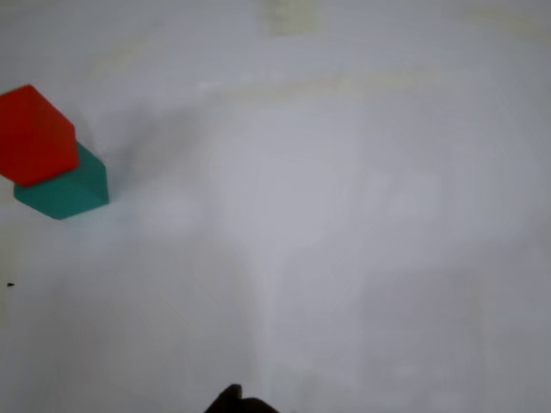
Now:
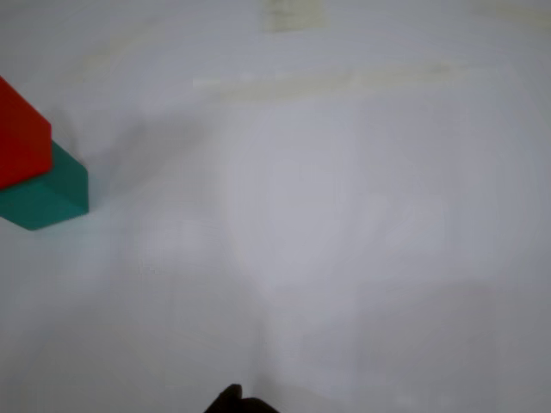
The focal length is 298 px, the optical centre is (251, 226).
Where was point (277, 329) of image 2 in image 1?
[278, 301]
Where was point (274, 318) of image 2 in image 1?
[275, 292]
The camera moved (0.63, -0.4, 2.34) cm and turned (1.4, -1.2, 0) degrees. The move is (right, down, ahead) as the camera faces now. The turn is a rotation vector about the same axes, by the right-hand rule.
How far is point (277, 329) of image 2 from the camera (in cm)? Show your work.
Same point in image 1: (278, 301)
Lens distortion: small
Without the rotation = (278, 301) rotated by (-1.4, 1.2, 0) degrees = (285, 309)
Parallax in y = 309 − 329 = -20 px
Pixels from centre = 309 − 226 = 83 px
Depth = (focal length × move down − pixels from centre × move ahead) / parallax = (298 × (-0.4) − 83 × 2.34) / (-20) = (-119.2 − 194.22) / (-20) = -313.42 / (-20) = 15.7 cm
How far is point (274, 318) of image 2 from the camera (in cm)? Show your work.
Same point in image 1: (275, 292)
Lens distortion: small
Without the rotation = (275, 292) rotated by (-1.4, 1.2, 0) degrees = (281, 300)
Parallax in y = 300 − 318 = -18 px
Pixels from centre = 300 − 226 = 74 px
Depth = (focal length × move down − pixels from centre × move ahead) / parallax = (298 × (-0.4) − 74 × 2.34) / (-18) = (-119.2 − 173.16) / (-18) = -292.36 / (-18) = 16.2 cm
